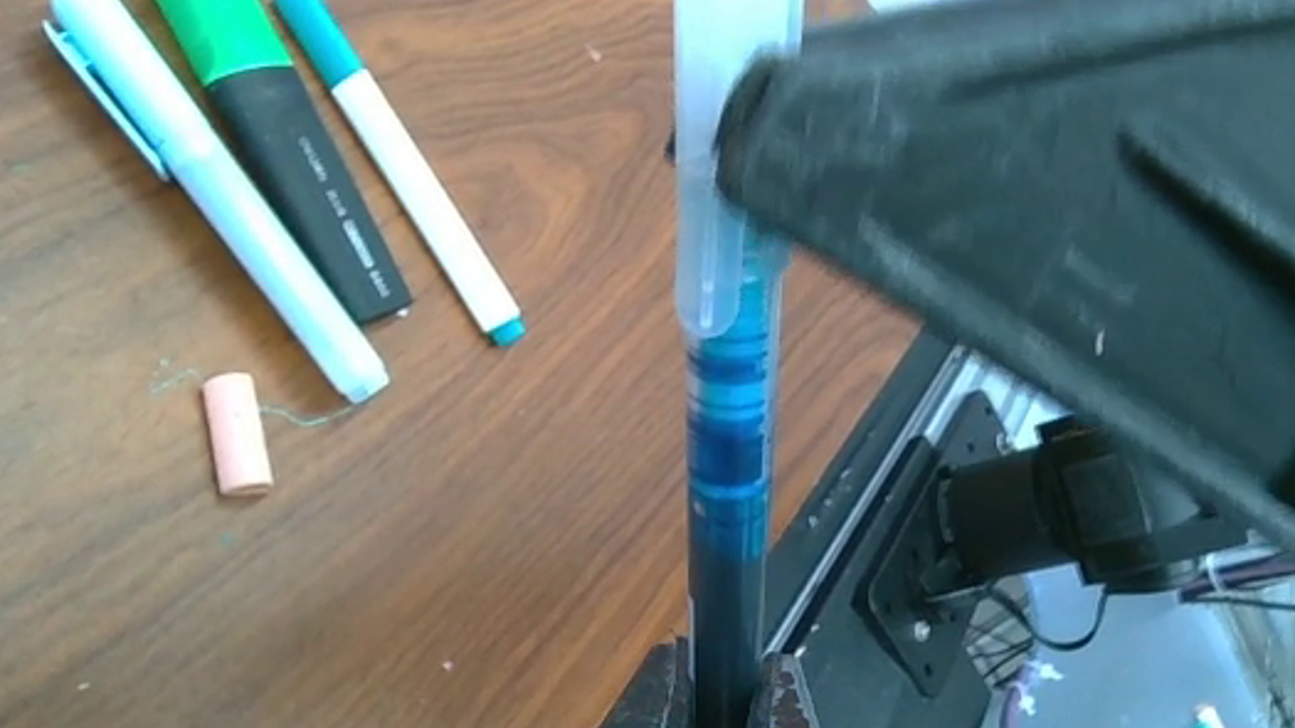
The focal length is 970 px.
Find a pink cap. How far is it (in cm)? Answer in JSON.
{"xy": [235, 433], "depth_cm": 24.6}
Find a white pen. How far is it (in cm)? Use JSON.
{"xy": [208, 183], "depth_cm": 24.5}
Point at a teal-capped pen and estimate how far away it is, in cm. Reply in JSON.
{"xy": [398, 164], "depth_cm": 30.2}
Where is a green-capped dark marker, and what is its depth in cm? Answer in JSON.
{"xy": [282, 146], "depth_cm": 26.6}
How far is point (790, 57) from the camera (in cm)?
7.9
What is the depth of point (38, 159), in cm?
23.3
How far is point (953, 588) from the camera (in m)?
0.490
